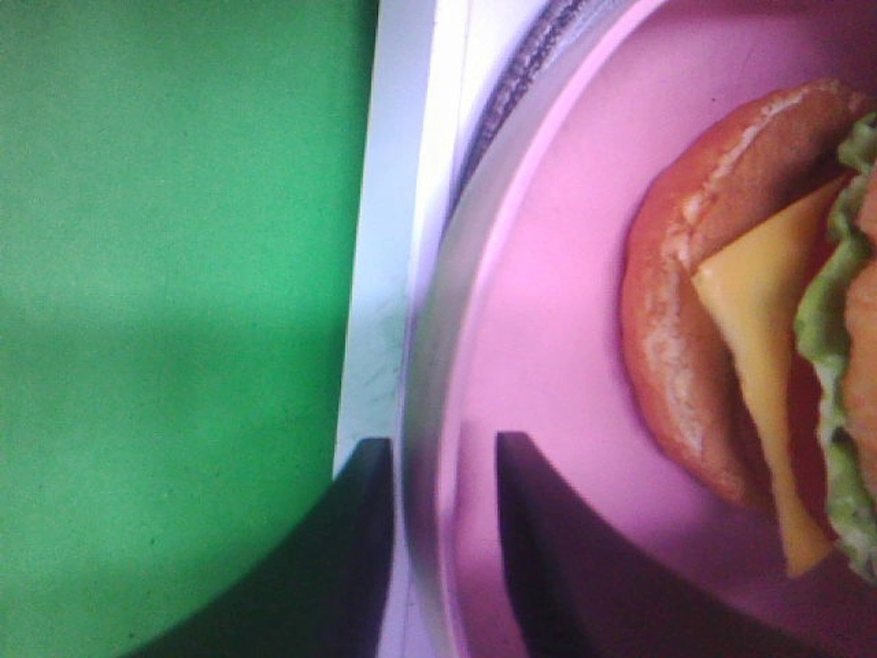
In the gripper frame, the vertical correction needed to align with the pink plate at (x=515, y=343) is 0.9 cm up.
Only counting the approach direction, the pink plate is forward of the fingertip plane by 4.0 cm.
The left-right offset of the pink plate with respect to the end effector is 1.8 cm to the right.
